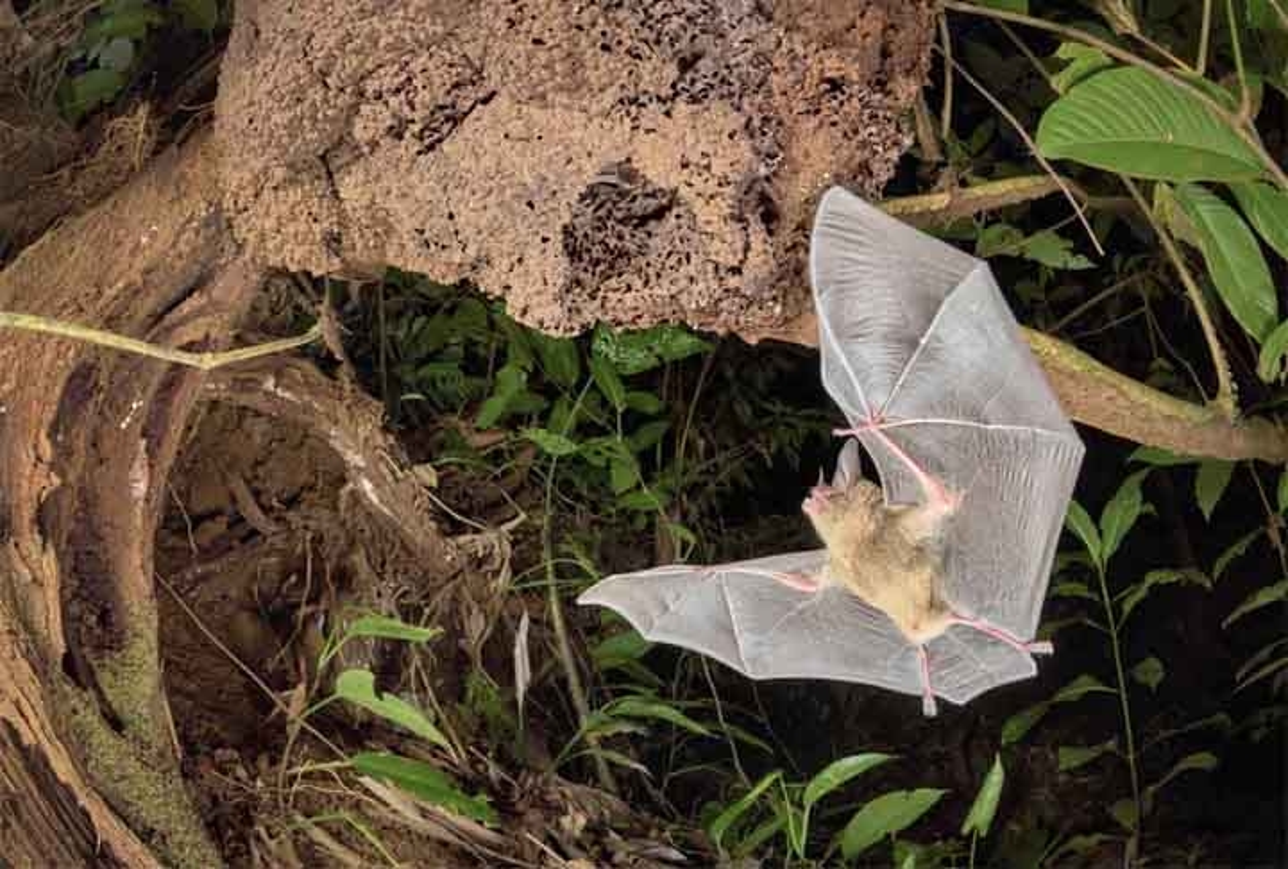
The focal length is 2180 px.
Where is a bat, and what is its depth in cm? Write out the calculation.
Location: (932, 503)
Endpoints: (832, 678), (972, 256)
Size in pixels = √((972 − 832)² + (678 − 256)²) = 445 px
Real size ≈ 17.0 cm
Depth = focal length × real size / size in pixels = 2180 × 17.0 / 445 = 83.3 cm
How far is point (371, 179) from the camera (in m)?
0.77
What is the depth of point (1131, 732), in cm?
109.6
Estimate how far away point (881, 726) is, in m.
1.13
